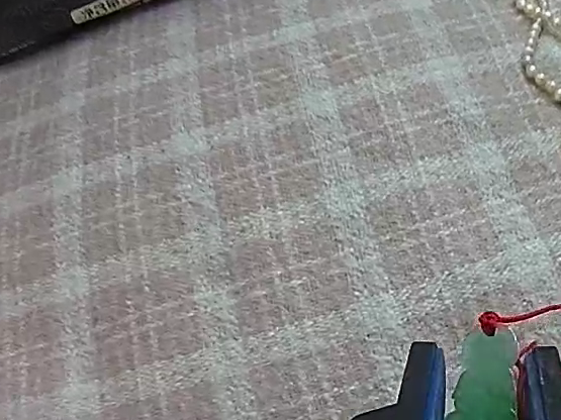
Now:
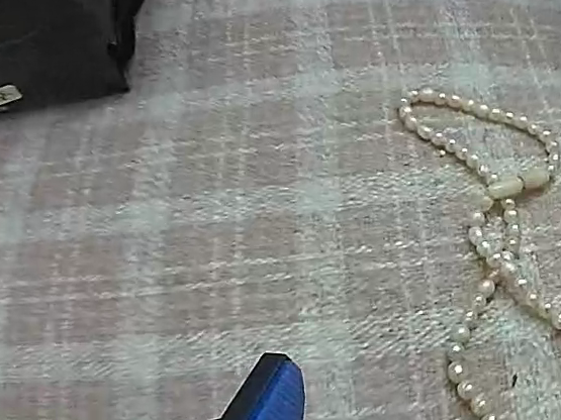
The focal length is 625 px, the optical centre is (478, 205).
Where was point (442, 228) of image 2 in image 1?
[498, 6]
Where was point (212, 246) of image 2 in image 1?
[353, 36]
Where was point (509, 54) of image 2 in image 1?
out of view
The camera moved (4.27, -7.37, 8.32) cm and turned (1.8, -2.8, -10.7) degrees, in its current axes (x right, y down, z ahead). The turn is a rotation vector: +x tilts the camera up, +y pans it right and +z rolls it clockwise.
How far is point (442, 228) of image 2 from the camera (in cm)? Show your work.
Same point in image 1: (498, 6)
Lens distortion: too large to triangulate
Estimated depth ≈ 15.8 cm
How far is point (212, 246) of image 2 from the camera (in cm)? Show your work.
Same point in image 1: (353, 36)
Lens distortion: too large to triangulate
Estimated depth ≈ 14.7 cm
